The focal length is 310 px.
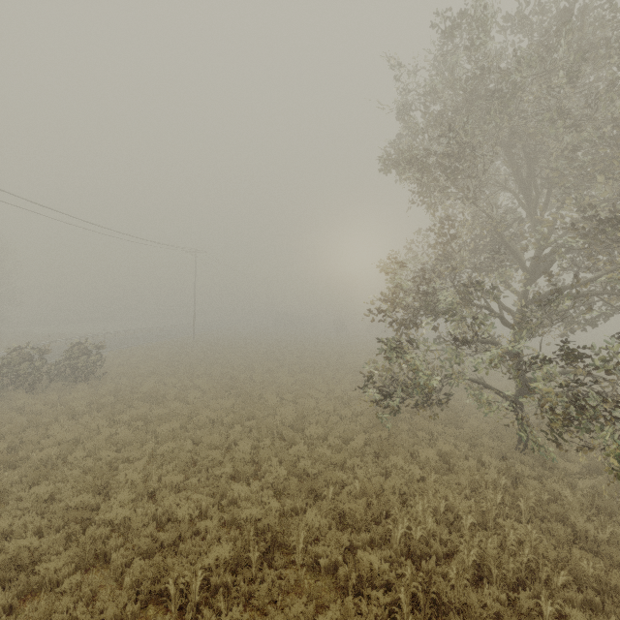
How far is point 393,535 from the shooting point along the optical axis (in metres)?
6.87

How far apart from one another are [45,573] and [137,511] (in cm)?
196

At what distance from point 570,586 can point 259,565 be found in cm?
593

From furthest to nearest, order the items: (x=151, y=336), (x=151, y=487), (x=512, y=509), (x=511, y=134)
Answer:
(x=151, y=336), (x=511, y=134), (x=151, y=487), (x=512, y=509)

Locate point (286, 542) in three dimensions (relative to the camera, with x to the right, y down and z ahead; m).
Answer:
(-0.54, 5.25, 7.02)

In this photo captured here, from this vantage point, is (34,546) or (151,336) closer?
(34,546)

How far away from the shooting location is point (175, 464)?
381 inches

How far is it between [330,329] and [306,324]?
46.9ft

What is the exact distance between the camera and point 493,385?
2017cm

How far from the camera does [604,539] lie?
6.76 metres

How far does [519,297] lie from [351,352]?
22620mm

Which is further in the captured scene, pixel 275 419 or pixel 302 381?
pixel 302 381

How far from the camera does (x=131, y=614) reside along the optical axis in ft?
17.3

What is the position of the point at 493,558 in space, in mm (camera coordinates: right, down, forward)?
(3613, 4891, 6102)

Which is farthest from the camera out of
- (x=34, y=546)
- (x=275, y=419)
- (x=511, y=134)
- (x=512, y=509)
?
(x=275, y=419)

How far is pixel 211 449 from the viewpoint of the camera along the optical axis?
1113cm

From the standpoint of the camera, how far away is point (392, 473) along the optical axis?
962 cm

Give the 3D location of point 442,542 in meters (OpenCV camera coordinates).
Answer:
(3.06, 5.39, 7.17)

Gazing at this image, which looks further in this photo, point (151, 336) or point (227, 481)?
point (151, 336)

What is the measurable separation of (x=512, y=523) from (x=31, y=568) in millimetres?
10057
